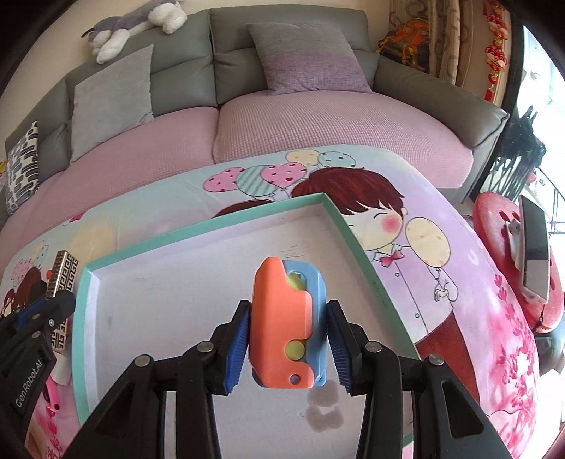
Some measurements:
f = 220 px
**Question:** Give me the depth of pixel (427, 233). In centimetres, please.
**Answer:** roughly 20.9 cm

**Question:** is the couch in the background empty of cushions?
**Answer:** no, it has cushions on it

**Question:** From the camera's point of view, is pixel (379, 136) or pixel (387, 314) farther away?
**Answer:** pixel (379, 136)

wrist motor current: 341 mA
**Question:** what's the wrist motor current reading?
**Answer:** the wrist motor current is 341 mA.

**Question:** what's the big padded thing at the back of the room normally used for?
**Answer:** sitting or lounging on

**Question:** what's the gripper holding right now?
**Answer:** it's holding an orange and blue plastic toy between its fingers.

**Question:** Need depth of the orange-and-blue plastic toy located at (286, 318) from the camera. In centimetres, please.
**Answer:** roughly 10.2 cm

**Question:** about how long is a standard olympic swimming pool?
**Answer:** 50 metres

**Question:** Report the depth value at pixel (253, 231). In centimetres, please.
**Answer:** roughly 22.3 cm

